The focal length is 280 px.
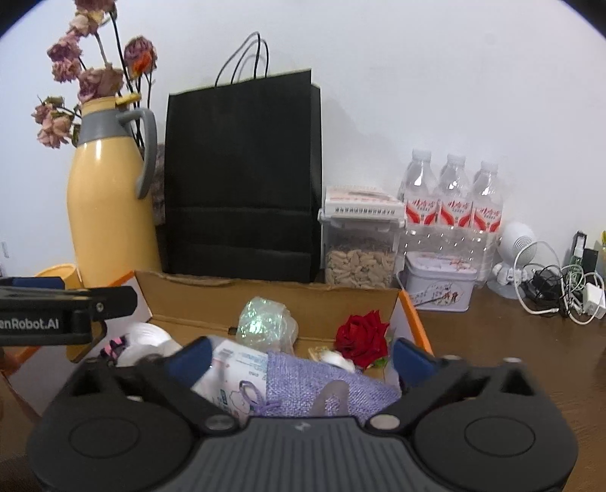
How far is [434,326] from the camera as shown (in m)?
0.34

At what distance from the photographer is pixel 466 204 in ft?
1.30

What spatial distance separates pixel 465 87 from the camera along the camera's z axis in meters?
0.35

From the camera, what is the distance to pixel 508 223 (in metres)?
0.42

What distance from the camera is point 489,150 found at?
0.39 metres

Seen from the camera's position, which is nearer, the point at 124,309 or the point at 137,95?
the point at 124,309

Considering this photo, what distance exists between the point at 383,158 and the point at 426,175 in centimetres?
8.2

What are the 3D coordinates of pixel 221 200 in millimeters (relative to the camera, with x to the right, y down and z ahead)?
(-125, -112, 410)

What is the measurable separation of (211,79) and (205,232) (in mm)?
309

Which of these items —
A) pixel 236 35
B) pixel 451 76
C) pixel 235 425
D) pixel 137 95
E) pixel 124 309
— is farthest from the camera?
pixel 236 35

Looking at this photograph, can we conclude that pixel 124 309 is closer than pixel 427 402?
No

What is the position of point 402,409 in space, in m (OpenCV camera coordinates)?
(0.025, 0.034, 0.061)

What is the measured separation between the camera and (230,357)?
18.4 cm

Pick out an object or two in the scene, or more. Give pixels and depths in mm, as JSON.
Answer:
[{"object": "orange-edged cardboard box", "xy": [265, 286], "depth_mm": 293}, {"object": "purple knitted pouch", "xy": [326, 382], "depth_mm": 161}, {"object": "white ribbed cap", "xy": [146, 339], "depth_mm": 211}, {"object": "seed jar", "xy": [360, 246], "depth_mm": 378}, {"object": "red rose", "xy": [364, 337], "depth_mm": 259}, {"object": "tin", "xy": [439, 282], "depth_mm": 362}]

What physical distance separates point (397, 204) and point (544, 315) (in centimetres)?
33.5

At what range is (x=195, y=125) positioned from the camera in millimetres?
379

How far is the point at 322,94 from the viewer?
0.41 meters

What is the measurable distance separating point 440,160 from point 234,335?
0.43 metres
